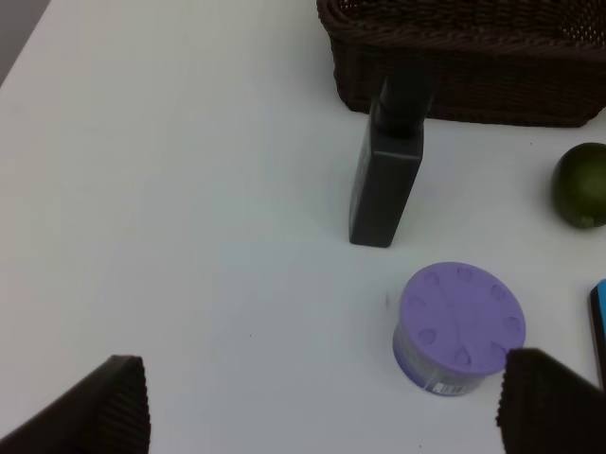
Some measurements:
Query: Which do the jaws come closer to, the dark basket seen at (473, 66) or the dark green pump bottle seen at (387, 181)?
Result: The dark green pump bottle.
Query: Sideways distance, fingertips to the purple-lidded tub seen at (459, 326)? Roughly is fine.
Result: Right by 9 centimetres.
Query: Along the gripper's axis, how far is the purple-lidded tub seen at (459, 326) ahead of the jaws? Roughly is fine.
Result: 19 centimetres.
